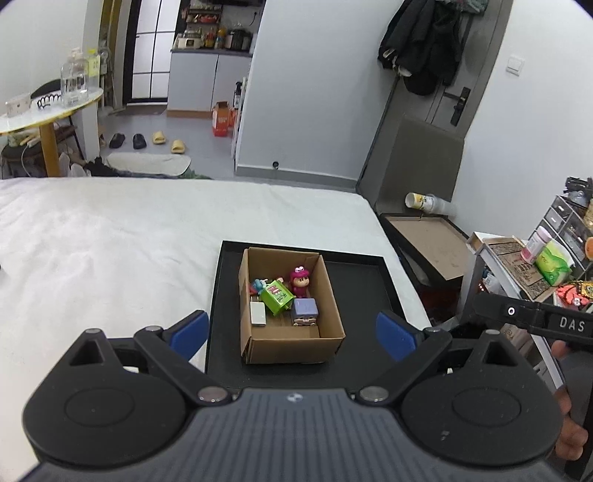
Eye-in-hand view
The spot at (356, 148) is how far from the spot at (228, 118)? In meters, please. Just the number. 1.15
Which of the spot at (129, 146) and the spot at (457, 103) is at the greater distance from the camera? spot at (129, 146)
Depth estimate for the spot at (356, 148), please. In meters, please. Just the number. 1.86
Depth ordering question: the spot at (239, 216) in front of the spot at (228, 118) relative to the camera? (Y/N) Y.
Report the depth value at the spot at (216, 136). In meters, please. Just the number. 2.26
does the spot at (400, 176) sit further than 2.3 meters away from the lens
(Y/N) N.
